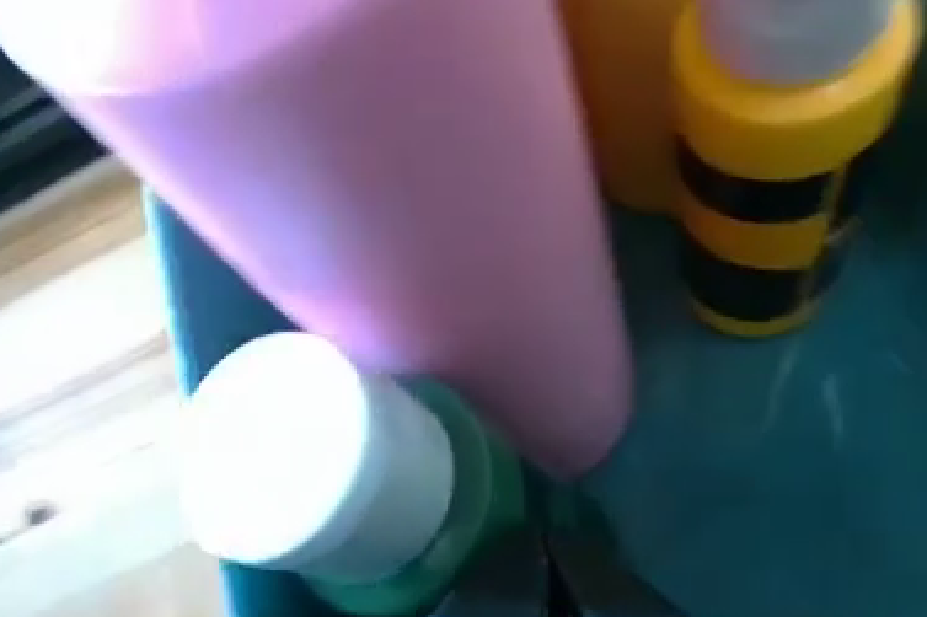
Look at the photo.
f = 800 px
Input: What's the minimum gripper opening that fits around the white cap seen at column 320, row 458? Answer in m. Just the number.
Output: 0.031
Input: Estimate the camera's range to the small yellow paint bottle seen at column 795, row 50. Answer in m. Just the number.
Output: 0.103
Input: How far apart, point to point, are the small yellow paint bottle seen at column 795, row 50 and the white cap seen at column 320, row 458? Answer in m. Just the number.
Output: 0.081
